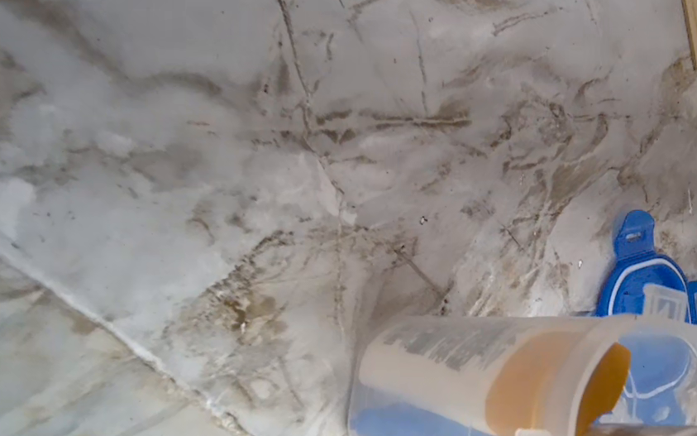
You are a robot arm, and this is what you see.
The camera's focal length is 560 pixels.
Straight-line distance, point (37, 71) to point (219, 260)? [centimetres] About 7.9cm
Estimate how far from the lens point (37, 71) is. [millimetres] About 216mm
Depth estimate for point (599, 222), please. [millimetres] About 304mm
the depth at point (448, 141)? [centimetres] About 27.1cm
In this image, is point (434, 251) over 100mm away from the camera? Yep
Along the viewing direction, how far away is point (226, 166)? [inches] About 9.2in
